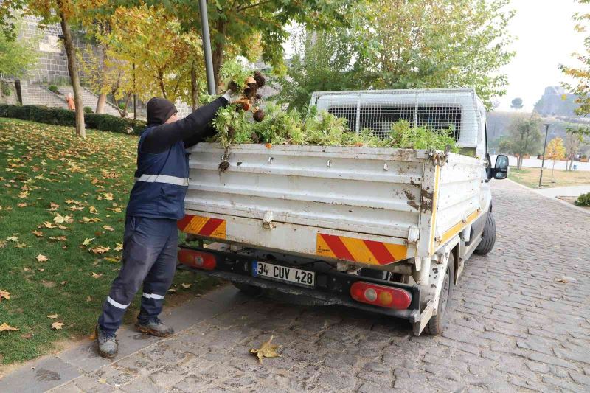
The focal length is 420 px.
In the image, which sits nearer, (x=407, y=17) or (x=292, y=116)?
(x=292, y=116)

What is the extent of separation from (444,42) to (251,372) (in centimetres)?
1229

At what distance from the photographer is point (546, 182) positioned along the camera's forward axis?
1198 inches

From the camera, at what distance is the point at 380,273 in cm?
345

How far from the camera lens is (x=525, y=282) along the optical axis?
220 inches

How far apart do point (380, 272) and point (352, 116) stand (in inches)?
99.5

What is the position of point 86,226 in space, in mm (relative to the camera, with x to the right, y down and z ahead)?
(-2760, 401, 5559)

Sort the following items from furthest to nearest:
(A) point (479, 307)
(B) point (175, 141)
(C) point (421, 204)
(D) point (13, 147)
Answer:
(D) point (13, 147) → (A) point (479, 307) → (B) point (175, 141) → (C) point (421, 204)

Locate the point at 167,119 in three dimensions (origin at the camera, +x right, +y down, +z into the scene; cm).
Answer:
(-104, -62, 342)

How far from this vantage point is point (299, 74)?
45.0 ft

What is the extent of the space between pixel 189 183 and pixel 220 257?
69 centimetres

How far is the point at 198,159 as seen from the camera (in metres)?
3.54

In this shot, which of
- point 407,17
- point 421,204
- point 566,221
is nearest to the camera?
point 421,204

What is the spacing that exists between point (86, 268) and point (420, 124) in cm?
410

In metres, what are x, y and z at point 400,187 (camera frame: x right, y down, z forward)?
(0.68, -0.06, 2.70)

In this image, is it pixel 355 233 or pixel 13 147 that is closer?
pixel 355 233

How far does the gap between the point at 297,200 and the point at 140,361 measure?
5.46ft

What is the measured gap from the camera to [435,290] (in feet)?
10.5

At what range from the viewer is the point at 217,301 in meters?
4.37

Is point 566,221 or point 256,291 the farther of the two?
point 566,221

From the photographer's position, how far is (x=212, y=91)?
498cm

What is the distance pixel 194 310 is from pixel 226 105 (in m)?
2.06

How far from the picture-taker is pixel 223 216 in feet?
11.2
